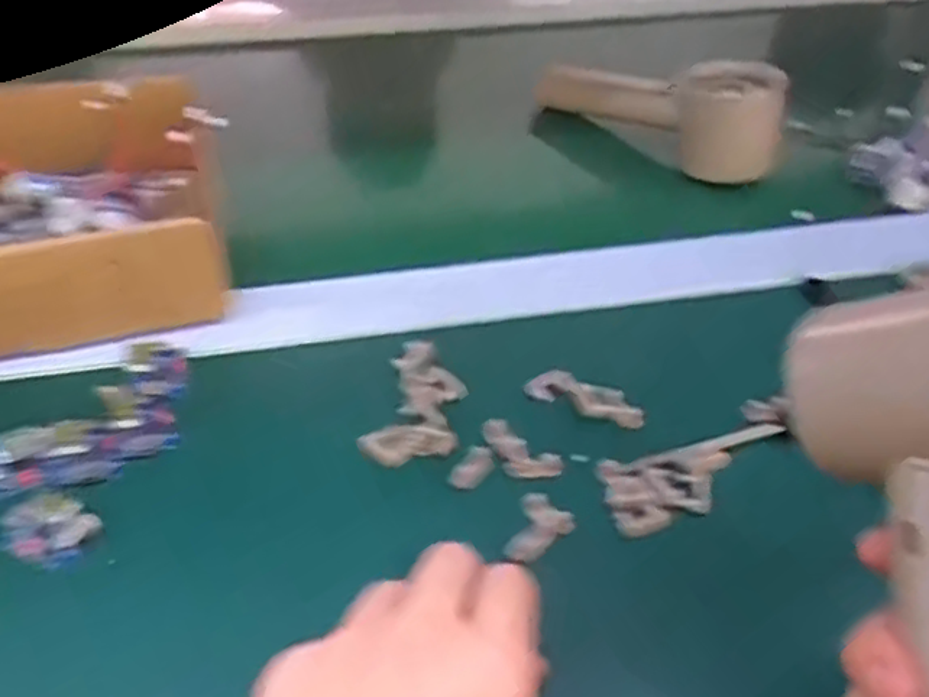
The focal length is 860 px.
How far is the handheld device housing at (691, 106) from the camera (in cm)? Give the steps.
Edges: (536, 102), (786, 102)
Physical size ≈ 15.7 cm
Size in pixels = 786 − 536 = 250 px
Distance from the camera = focal length × physical size / size in pixels = 860 × 15.7 / 250 = 54.0 cm
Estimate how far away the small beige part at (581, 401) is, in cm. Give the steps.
Edges: (526, 382), (644, 424)
Physical size ≈ 5.5 cm
Size in pixels = √((644 − 526)² + (424 − 382)²) = 125 px
Distance from the camera = focal length × physical size / size in pixels = 860 × 5.5 / 125 = 37.8 cm
